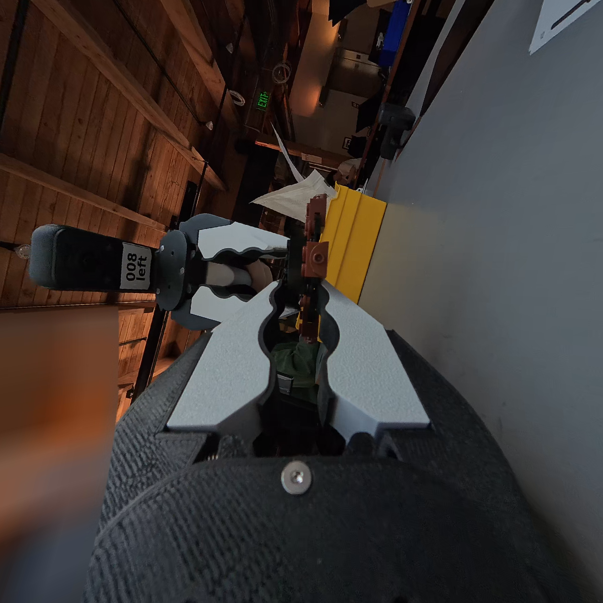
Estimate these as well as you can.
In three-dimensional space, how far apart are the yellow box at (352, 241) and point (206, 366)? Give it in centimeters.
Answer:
43.0 centimeters or so.
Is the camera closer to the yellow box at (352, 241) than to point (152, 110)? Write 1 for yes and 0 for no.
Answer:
1
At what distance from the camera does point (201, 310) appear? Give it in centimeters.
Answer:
Depth: 20.4 centimeters.
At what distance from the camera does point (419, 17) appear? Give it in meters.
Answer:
1.520 meters, roughly.
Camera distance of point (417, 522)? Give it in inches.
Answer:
1.7 inches from the camera.
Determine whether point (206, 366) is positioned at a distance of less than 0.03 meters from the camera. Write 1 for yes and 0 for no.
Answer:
0
